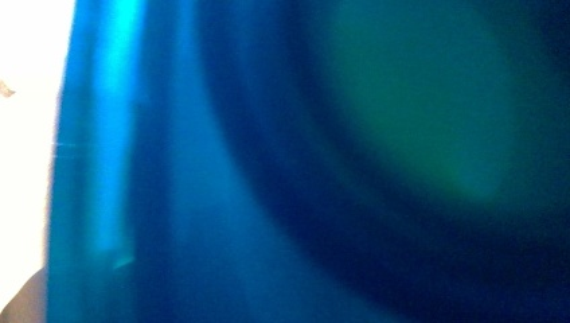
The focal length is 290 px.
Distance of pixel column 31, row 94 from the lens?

approximately 24.6 cm

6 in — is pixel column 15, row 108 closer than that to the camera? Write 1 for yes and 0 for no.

0

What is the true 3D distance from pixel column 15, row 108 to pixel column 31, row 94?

approximately 1.6 cm

